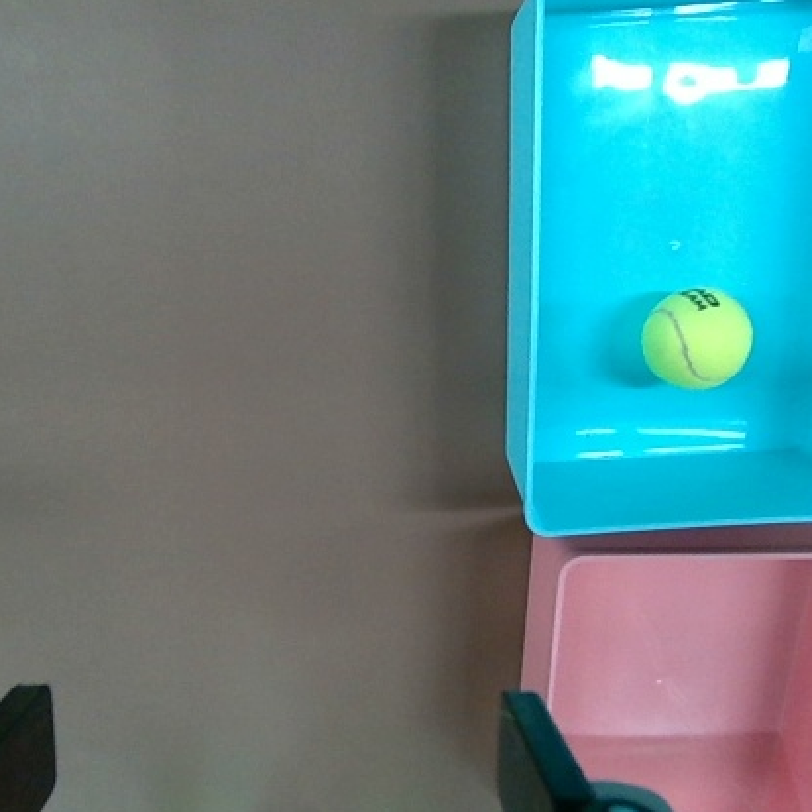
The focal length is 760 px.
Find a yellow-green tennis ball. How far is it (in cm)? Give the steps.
Position in the image: (696, 335)
Edges: (696, 290), (696, 388)
Span in pixels = 388 - 290 = 98 px
Physical span ~ 6.2 cm
Depth = focal length * physical span / span in pixels = 760 * 6.2 / 98 = 48.1 cm
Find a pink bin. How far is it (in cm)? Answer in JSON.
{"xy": [724, 669], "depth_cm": 60.9}
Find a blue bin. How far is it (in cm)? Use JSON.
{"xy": [736, 124], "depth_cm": 48.6}
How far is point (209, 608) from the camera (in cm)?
59.2
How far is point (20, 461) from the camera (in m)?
0.552
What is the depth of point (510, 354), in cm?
52.3
